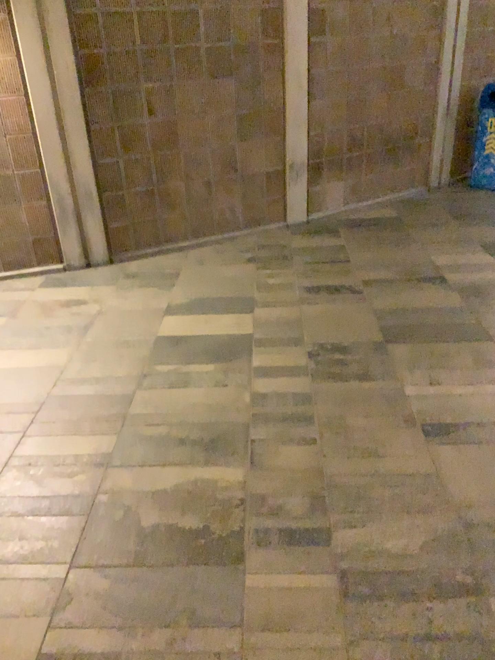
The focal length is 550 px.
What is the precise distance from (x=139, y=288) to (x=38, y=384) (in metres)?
1.29

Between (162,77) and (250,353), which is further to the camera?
(162,77)

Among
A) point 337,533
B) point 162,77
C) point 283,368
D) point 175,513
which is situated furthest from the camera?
point 162,77

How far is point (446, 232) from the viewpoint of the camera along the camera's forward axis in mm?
4840

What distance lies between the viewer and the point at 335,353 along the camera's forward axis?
3.09 metres

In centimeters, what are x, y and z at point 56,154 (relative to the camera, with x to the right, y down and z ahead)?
(-141, -125, 410)

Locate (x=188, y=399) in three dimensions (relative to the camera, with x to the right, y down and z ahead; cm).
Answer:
(-29, 39, 276)

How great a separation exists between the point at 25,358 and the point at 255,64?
3.00 meters

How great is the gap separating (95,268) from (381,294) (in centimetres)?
228

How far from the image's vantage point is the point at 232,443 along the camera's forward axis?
2439mm

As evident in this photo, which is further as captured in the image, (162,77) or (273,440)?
(162,77)

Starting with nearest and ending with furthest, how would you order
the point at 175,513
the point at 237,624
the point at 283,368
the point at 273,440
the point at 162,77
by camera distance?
1. the point at 237,624
2. the point at 175,513
3. the point at 273,440
4. the point at 283,368
5. the point at 162,77

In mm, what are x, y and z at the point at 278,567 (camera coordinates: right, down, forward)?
(107, 819, 1844)

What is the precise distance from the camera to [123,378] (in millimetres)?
2955

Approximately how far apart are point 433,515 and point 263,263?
273cm

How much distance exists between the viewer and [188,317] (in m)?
3.60

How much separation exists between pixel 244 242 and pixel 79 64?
189 cm

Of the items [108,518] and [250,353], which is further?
[250,353]

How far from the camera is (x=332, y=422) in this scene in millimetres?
2537

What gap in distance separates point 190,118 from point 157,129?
0.97 ft

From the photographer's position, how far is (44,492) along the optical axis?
2.23 metres

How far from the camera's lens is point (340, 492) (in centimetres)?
214

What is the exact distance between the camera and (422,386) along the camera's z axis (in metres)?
2.75
